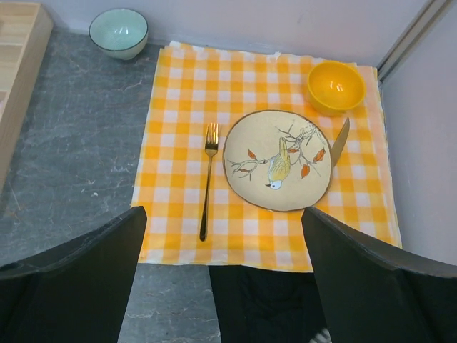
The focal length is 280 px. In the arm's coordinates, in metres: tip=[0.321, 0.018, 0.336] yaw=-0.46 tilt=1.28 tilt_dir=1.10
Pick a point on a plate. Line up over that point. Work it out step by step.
Plate: at (277, 158)
Going straight down, the gripper lands at: (217, 265)
Offset right in the picture ~ 0.106 m
Offset up in the picture ~ 0.184 m
Picture right, in the arm's axes = (cos(yaw), sin(yaw)) = (cos(-0.46), sin(-0.46)) = (0.896, -0.444)
Picture up, in the arm's axes = (-sin(yaw), cos(yaw)) = (0.444, 0.896)
Move = offset right * picture right + offset up * picture up = 0.106 * (0.896, -0.444) + 0.184 * (0.444, 0.896) = (0.177, 0.118) m
New position = tip + move = (0.321, 0.018) + (0.177, 0.118) = (0.498, 0.136) m
Length of the move = sqrt(0.177**2 + 0.118**2) = 0.213 m
Lined up before the move (within 0.02 m)? 0.213 >= 0.02, so no
